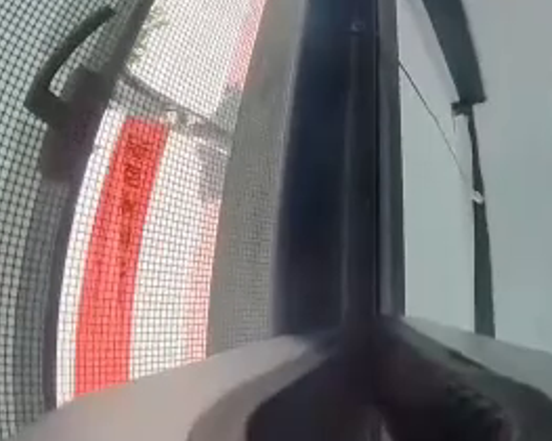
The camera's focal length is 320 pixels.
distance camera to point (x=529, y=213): 71 cm.
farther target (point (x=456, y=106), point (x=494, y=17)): Point (x=456, y=106).
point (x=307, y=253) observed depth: 12 cm.
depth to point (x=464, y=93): 81 cm.
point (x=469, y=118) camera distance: 86 cm.
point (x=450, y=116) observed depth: 81 cm.
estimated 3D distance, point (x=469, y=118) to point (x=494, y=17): 40 cm.
